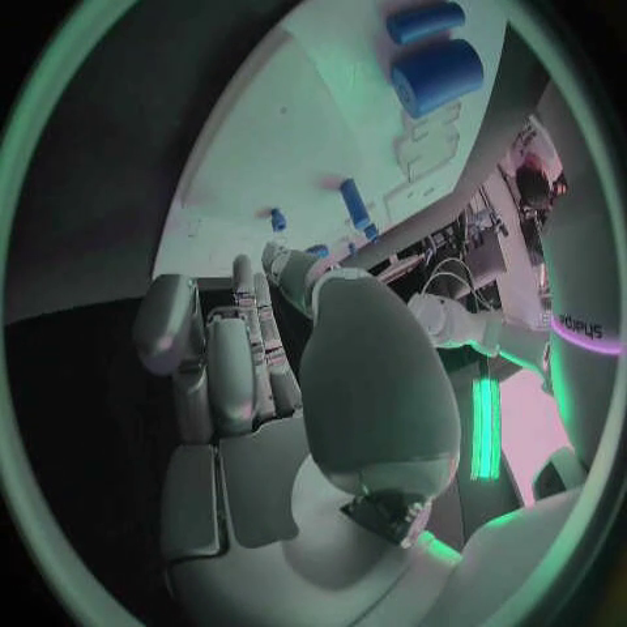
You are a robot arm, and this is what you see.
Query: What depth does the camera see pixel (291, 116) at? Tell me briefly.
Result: Maybe 0.084 m.
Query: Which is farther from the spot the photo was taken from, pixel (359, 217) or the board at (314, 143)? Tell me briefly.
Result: Looks like pixel (359, 217).
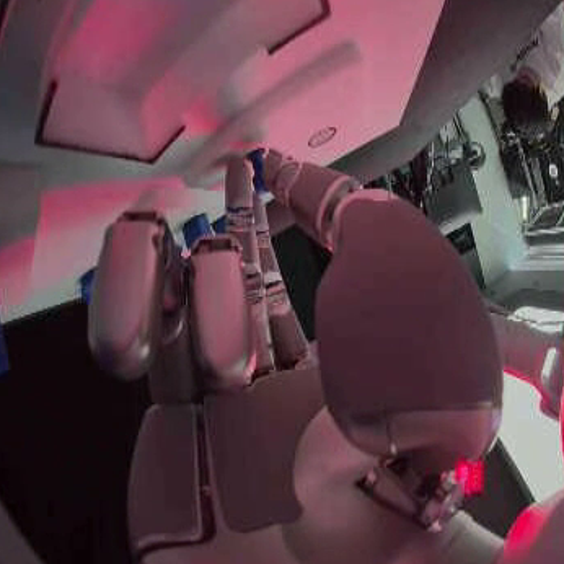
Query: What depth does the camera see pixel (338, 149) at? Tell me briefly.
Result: Maybe 0.190 m.
